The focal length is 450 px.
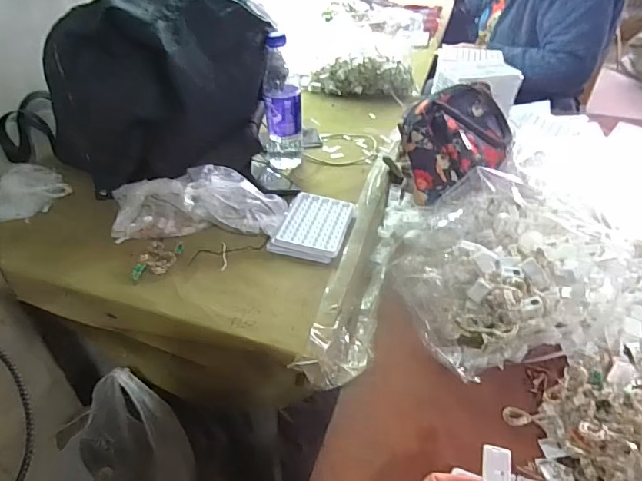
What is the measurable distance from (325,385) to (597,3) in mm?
1178

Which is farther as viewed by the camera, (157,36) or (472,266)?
(157,36)

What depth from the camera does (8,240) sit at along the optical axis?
66.4 cm

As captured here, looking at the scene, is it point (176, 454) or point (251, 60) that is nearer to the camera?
point (176, 454)

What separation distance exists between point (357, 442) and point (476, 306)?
0.726ft

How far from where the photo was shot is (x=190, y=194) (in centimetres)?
62.4

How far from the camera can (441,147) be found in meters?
0.695

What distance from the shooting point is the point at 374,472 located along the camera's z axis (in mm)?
440

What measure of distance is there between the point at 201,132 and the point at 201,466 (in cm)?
61.1

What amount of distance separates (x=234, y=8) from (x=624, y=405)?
690 mm

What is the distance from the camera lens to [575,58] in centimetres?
120.7

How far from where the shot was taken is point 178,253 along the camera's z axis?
0.631 meters

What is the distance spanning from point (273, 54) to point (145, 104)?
0.229 m

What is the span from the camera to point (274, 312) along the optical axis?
0.547 m

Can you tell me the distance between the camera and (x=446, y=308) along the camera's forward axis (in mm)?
579

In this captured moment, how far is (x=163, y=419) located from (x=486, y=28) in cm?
146.3

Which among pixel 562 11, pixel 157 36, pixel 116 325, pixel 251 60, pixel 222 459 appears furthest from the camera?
pixel 562 11

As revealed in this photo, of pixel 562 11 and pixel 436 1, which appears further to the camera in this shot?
pixel 436 1

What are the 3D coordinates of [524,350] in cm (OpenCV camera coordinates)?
(23.7, 13.0, 54.8)

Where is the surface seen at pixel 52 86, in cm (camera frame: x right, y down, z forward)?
(-48.5, -27.9, 77.2)

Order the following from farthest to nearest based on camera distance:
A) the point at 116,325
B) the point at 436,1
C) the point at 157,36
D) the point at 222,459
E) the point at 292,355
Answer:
the point at 436,1
the point at 222,459
the point at 157,36
the point at 116,325
the point at 292,355

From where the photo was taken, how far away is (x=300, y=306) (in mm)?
554

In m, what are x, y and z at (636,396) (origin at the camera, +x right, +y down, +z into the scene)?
(0.287, 0.143, 0.436)
